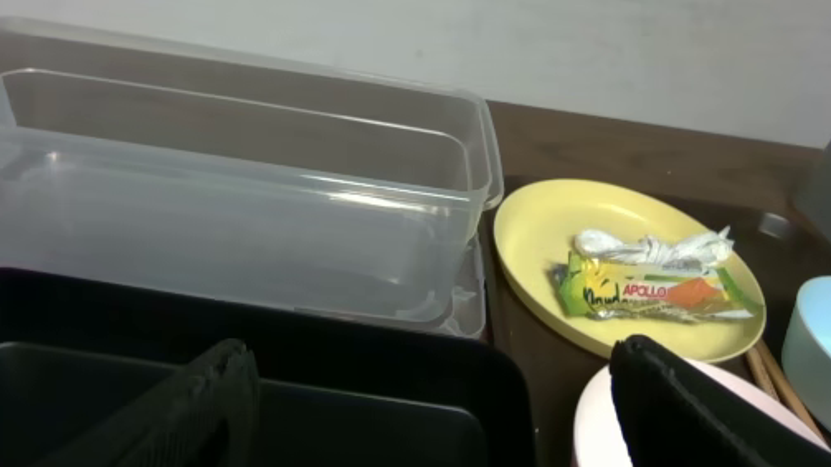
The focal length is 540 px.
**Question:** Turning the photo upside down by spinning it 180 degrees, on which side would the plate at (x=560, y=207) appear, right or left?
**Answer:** left

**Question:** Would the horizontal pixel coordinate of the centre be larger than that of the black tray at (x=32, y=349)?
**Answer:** yes

